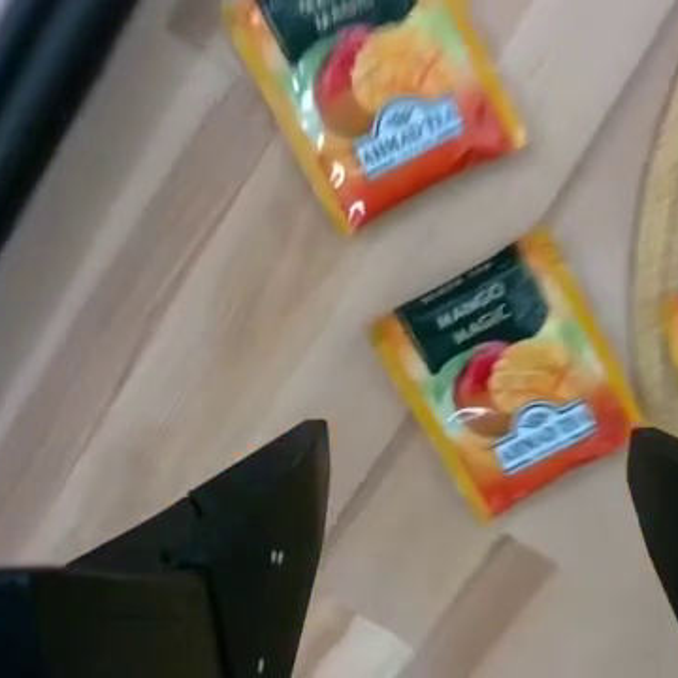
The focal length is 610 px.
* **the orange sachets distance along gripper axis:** 8.3 centimetres.
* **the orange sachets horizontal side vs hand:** Right.
